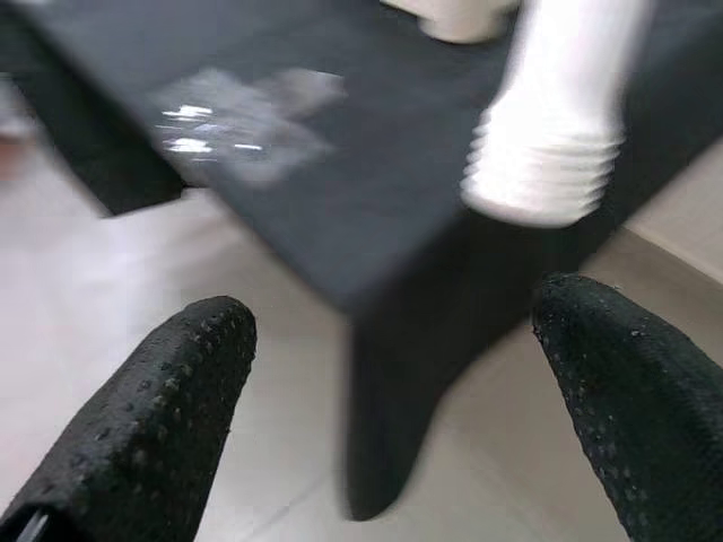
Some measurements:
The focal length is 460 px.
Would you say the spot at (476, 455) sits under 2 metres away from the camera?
yes
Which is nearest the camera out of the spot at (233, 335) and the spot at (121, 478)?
the spot at (121, 478)
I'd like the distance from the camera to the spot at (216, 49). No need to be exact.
0.40 metres
